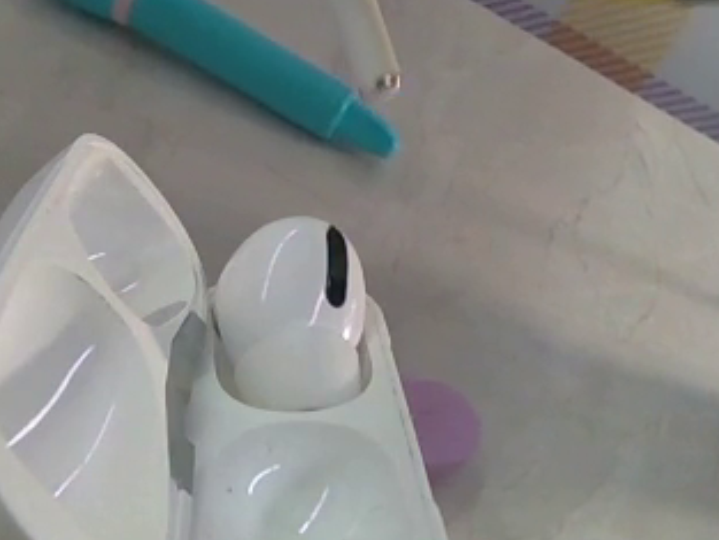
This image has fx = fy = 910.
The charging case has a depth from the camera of 2in.
